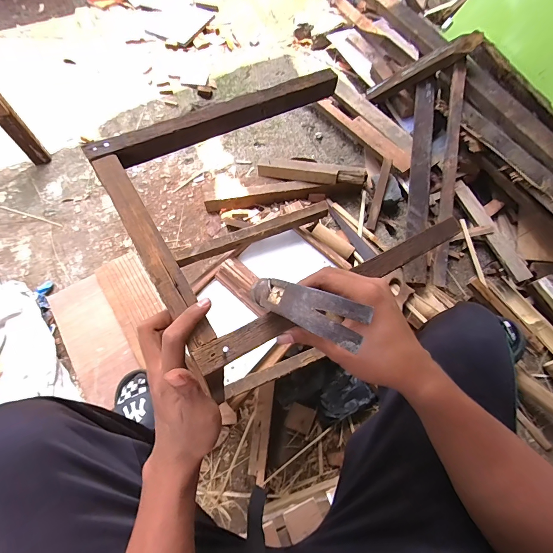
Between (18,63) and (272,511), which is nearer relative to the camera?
(272,511)

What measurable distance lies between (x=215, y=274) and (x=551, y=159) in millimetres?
952

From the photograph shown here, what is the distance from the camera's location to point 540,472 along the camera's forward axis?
0.285m

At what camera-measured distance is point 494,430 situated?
0.284 metres

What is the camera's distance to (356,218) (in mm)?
1043

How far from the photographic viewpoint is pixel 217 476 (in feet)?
2.587

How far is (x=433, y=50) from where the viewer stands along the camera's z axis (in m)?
0.995

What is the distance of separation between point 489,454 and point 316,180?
883 mm

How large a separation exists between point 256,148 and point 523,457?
1.143 meters

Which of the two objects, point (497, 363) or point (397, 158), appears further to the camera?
point (397, 158)

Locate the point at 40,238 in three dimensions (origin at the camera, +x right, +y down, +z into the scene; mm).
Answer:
(-752, -121, 1021)

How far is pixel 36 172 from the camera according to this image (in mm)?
1140

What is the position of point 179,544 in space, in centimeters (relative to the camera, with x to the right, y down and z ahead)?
(-8.5, 23.4, 28.0)

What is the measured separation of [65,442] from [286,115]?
1.250 metres

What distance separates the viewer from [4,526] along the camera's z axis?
312 millimetres

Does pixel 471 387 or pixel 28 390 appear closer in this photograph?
pixel 471 387

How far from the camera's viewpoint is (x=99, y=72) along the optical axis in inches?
54.23

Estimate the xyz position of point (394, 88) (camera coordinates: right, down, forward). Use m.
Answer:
(0.417, -0.663, 1.131)

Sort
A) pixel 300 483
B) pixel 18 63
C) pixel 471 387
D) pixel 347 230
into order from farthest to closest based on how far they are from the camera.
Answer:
pixel 18 63 → pixel 347 230 → pixel 300 483 → pixel 471 387

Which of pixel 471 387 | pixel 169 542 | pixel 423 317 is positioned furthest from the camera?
pixel 423 317

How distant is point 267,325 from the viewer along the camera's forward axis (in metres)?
0.301

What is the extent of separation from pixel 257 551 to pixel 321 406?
0.426 m

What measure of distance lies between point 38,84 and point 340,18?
4.303 ft
